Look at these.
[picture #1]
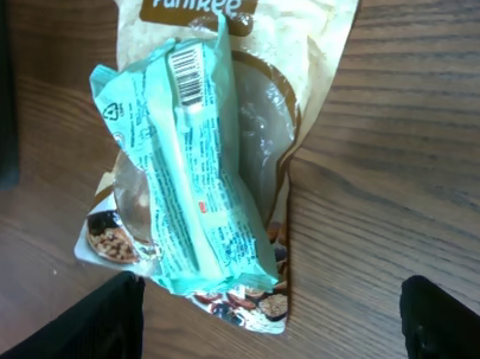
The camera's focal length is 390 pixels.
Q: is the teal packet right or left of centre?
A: left
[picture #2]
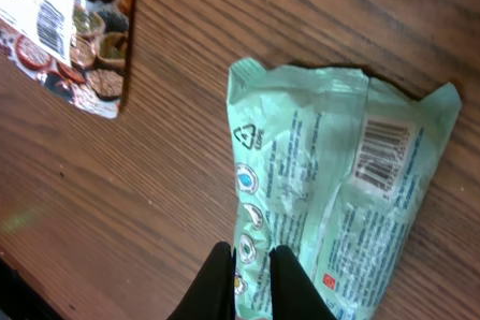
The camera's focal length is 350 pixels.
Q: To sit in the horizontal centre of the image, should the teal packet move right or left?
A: left
